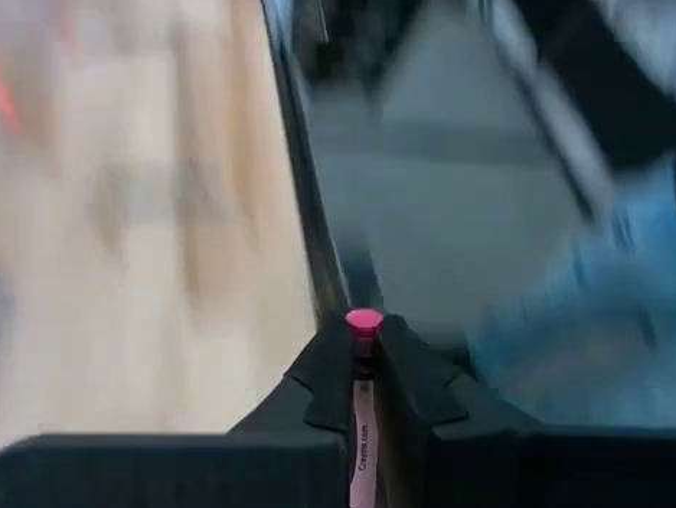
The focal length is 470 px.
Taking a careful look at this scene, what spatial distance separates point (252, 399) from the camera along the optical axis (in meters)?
0.291

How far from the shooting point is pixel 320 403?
0.065m

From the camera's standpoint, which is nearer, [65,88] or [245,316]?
[245,316]

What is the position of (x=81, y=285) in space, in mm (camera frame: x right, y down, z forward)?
(-163, 20, 288)

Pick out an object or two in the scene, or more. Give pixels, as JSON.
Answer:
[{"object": "pink crayon", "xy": [361, 414]}]

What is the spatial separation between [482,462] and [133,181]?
340mm

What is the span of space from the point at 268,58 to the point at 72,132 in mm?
196

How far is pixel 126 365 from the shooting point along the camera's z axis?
0.275 m

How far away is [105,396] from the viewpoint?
264 millimetres

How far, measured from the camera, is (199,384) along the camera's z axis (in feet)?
0.933

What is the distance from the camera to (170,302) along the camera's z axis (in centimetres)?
30.3

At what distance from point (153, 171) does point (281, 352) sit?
0.547ft

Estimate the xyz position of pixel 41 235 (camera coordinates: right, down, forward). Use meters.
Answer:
(-0.194, -0.012, 0.294)

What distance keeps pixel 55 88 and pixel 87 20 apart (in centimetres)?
8.6

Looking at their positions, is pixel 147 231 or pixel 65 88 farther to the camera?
pixel 65 88

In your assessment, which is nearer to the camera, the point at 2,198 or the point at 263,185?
the point at 2,198

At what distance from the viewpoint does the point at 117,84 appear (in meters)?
0.372

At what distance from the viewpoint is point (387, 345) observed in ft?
0.279
